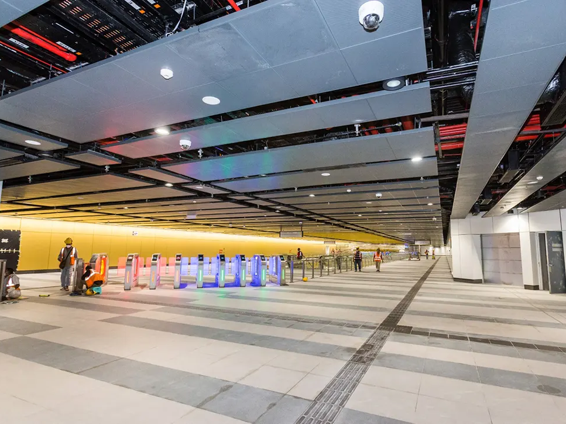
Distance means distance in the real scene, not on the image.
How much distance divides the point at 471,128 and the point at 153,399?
5.71 metres

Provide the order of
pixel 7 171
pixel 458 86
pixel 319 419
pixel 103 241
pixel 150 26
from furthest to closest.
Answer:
1. pixel 103 241
2. pixel 7 171
3. pixel 458 86
4. pixel 150 26
5. pixel 319 419

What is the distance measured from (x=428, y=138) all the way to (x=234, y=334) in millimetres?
5219

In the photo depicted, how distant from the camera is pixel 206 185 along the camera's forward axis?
432 inches

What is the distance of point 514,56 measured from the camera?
314cm

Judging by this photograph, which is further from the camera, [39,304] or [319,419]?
[39,304]

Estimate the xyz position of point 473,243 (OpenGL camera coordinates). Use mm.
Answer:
(9887, -1636, -15942)

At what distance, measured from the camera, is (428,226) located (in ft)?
81.9

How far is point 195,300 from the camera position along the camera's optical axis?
31.4 feet

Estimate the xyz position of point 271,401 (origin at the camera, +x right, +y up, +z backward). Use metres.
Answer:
(-0.11, -1.94, -3.19)

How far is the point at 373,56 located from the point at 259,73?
135cm

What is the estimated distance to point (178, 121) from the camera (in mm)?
5401

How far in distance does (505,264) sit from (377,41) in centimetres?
1690

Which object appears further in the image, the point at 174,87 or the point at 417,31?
the point at 174,87

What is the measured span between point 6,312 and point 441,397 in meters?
9.44

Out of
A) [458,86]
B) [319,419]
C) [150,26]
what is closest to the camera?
[319,419]

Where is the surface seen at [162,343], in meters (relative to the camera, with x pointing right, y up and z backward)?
(-1.98, -2.16, -5.15)

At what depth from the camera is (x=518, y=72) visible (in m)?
3.42

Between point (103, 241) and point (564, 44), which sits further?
point (103, 241)

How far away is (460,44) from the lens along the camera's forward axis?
348cm

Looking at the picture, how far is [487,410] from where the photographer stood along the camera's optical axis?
2999 millimetres

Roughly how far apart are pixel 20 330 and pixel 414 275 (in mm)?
19190

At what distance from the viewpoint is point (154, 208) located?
16.7 meters
